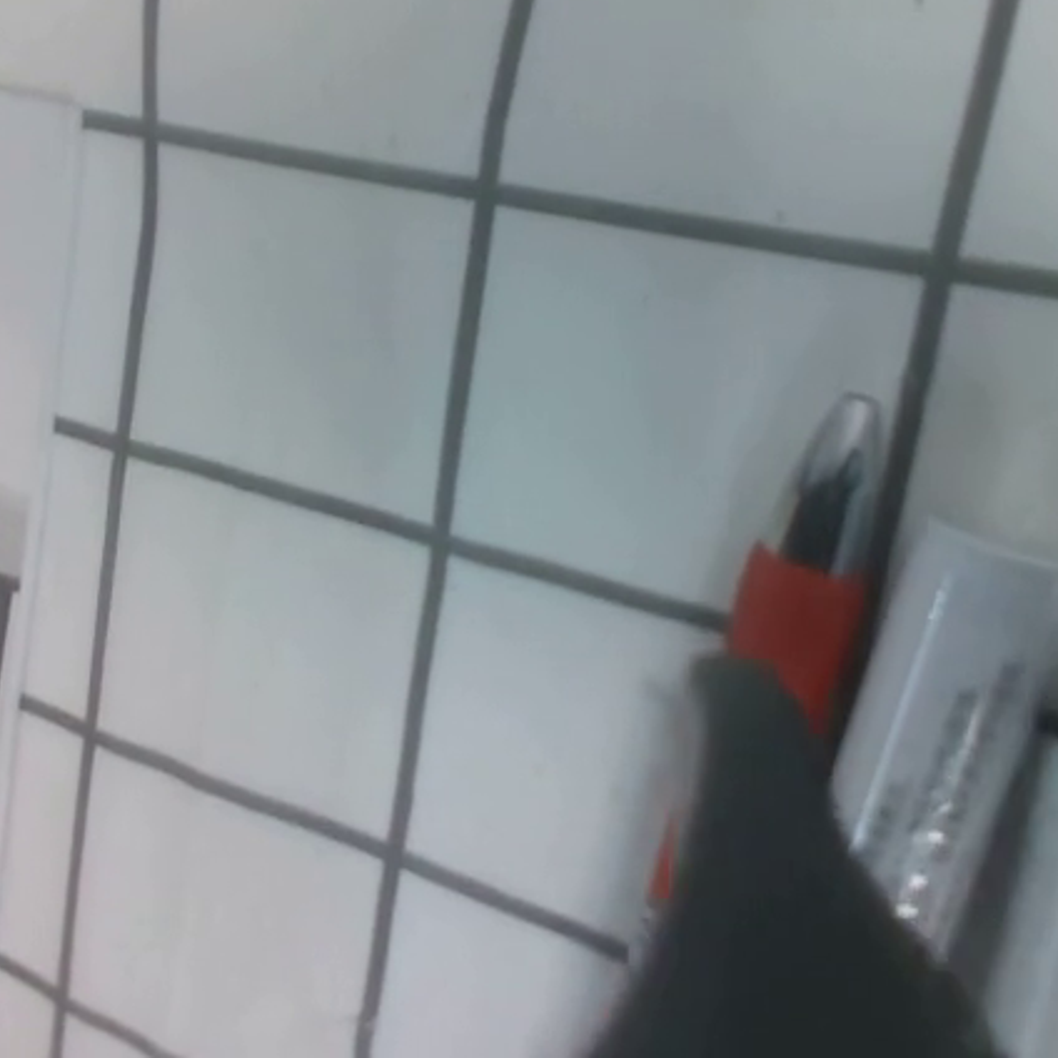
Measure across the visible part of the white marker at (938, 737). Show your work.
Real span ≈ 1.4 cm
Opposite edges: (872, 715), (1017, 763)
Span in the image = √((1017 - 872)² + (763 - 715)²) = 153 px
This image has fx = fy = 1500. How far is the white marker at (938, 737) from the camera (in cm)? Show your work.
Depth = focal length · real span / span in the image = 1500 · 1.4 / 153 = 13.7 cm
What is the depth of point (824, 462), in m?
0.148
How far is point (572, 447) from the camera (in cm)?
16.6
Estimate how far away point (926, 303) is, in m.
0.145
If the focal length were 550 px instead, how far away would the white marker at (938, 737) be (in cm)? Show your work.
Depth = focal length · real span / span in the image = 550 · 1.4 / 153 = 5.0 cm
